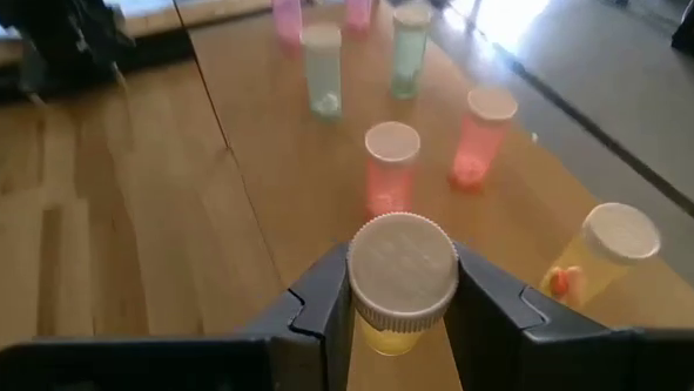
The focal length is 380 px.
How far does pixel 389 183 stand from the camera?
0.184m

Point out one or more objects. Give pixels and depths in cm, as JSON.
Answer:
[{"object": "cap", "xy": [403, 270], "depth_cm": 8.7}]

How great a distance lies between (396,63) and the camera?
279 millimetres

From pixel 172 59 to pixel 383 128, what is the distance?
1.689 ft

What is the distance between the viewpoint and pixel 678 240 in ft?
4.293

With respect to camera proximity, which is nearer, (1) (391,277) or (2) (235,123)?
(1) (391,277)

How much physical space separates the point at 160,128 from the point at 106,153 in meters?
0.067

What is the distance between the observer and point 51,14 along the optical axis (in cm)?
48.7

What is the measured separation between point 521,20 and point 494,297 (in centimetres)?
265.9

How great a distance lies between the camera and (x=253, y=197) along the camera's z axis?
0.237 m

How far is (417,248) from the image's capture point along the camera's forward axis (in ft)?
0.296

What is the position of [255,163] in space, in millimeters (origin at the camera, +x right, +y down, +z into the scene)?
(-60, -21, 254)

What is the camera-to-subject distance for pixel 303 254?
0.213 m

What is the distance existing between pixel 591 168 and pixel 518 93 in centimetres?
52.2

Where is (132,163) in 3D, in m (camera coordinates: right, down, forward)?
(-0.252, -0.037, 0.456)

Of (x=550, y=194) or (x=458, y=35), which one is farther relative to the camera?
(x=458, y=35)

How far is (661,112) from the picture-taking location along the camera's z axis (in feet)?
5.680

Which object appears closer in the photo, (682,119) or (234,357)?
(234,357)
